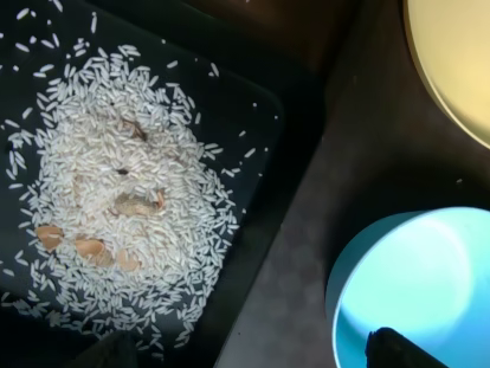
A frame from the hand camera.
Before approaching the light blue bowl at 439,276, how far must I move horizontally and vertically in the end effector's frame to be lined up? 119 millimetres to the right and 68 millimetres down
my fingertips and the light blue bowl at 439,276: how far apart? roughly 187 millimetres
